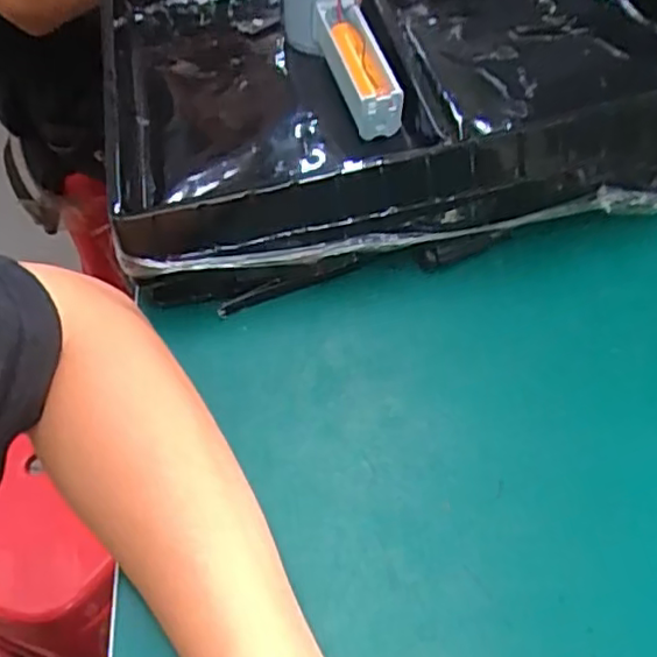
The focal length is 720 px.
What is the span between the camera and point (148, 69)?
526 millimetres

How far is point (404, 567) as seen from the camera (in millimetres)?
325

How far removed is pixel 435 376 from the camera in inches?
15.13

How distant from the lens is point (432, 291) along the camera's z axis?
1.378ft

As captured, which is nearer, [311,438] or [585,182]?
[311,438]

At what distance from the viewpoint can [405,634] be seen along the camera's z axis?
0.308 meters

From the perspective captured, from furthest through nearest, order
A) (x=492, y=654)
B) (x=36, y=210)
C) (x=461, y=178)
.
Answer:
(x=36, y=210)
(x=461, y=178)
(x=492, y=654)

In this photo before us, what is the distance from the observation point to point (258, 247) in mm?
399

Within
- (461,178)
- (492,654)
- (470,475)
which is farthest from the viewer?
(461,178)

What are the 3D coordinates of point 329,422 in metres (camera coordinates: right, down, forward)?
(0.000, 0.049, 0.374)

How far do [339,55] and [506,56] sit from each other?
0.116 metres

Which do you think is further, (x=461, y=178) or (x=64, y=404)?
(x=461, y=178)

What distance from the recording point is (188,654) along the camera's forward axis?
0.881ft

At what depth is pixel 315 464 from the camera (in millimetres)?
363

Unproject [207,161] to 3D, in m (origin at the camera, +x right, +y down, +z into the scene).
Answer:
(-0.075, -0.104, 0.455)

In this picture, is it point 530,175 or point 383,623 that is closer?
point 383,623

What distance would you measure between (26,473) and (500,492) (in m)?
0.530

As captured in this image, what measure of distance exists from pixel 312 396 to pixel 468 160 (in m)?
0.155

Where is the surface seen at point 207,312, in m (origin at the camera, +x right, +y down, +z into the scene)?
(-0.070, -0.009, 0.423)

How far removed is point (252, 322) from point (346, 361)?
65 mm

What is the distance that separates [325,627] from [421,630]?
0.042 metres

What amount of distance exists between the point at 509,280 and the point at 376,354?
0.306 ft

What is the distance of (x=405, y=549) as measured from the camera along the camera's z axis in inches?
13.01
